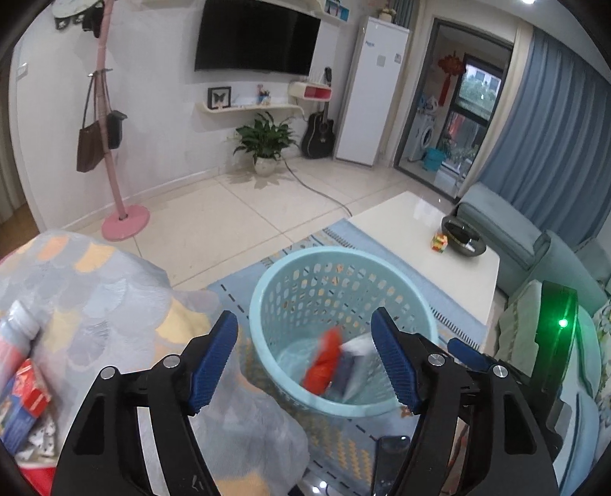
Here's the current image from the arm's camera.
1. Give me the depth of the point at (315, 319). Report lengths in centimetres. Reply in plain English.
Relative to the camera, the point at (315, 319) sits at a depth of 48.0 centimetres.
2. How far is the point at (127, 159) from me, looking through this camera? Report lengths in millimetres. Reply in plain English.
The distance from the camera to the point at (127, 159) is 1183 millimetres.
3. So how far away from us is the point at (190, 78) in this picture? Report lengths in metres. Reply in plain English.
The distance between the lens and the point at (190, 78) is 1.162 metres.
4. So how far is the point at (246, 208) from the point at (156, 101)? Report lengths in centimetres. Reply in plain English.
From the point at (246, 208) to the point at (156, 101) it is 100.0 centimetres.
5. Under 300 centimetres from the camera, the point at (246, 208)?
Yes
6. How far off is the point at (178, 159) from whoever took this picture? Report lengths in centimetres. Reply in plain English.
In this image, the depth of the point at (178, 159) is roughly 148.9 centimetres.
